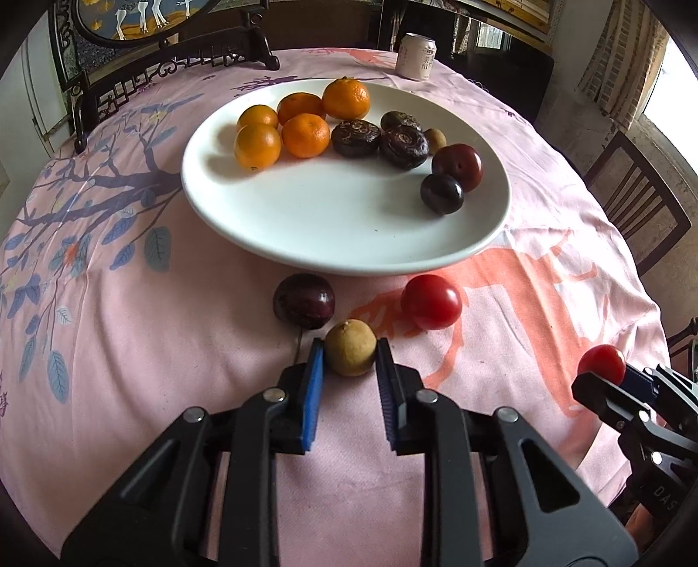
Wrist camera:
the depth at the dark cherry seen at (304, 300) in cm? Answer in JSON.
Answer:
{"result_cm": 12.0}
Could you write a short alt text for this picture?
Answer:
A robot gripper holds a small round tan item above a patterned tablecloth, near a plate of fruit.
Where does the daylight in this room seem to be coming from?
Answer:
A window on the right
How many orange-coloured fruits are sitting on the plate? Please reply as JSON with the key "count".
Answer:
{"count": 5}
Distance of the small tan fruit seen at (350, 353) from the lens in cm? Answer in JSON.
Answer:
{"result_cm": 11.1}
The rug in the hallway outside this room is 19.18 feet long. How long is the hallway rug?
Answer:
19.18 feet
